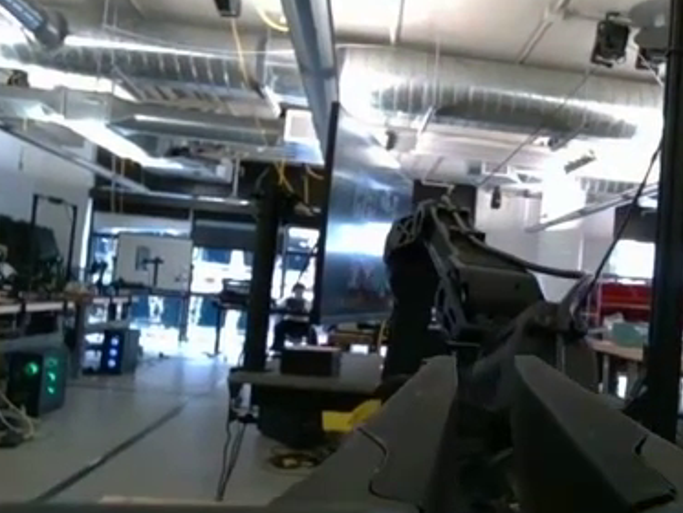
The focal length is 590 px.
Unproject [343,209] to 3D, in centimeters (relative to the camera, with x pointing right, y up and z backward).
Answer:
(0.9, 10.3, -134.3)

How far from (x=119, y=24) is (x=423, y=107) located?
2154 mm

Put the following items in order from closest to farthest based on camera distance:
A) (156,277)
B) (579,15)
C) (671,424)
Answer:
1. (671,424)
2. (579,15)
3. (156,277)

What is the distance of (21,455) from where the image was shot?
379.0 centimetres

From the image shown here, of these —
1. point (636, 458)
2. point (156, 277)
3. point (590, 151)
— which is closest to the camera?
point (636, 458)

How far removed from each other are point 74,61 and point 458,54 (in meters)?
2.72

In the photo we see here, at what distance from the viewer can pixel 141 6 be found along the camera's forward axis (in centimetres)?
431.8

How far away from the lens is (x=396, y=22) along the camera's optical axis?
3.87m

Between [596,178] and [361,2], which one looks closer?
[361,2]

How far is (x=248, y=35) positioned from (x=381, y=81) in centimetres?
97.9

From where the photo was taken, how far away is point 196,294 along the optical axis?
5871 mm

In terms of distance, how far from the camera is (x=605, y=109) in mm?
3982

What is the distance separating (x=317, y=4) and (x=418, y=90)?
1.18 metres

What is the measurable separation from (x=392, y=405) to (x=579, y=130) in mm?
4532

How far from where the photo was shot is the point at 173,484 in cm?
335.4

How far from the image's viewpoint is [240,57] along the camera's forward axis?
4324mm

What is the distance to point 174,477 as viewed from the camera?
3451 mm

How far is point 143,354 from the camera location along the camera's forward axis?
231.48 inches

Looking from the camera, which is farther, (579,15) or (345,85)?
(345,85)

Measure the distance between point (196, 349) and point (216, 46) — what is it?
9.297ft

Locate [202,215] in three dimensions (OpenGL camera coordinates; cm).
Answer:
(-131.3, 38.9, -602.7)

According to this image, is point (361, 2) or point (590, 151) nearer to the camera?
point (361, 2)

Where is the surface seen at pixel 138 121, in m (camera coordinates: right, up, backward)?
(-1.685, 1.129, -5.385)
